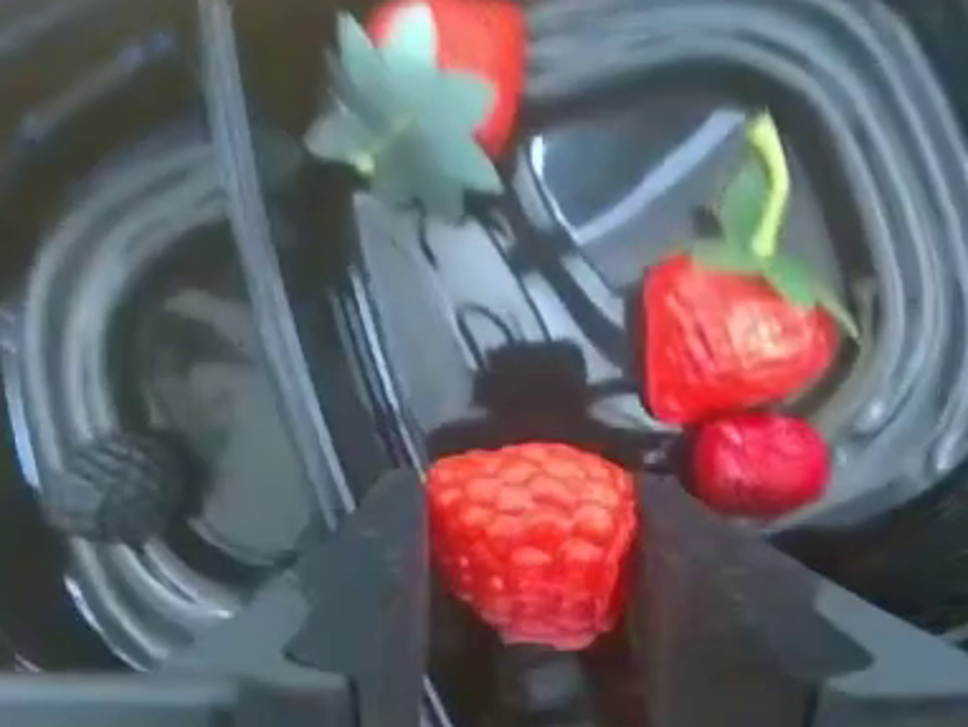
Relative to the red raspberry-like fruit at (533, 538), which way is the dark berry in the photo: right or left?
left
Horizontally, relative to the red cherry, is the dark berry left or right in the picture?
left
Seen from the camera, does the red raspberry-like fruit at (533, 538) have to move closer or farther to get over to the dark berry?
farther
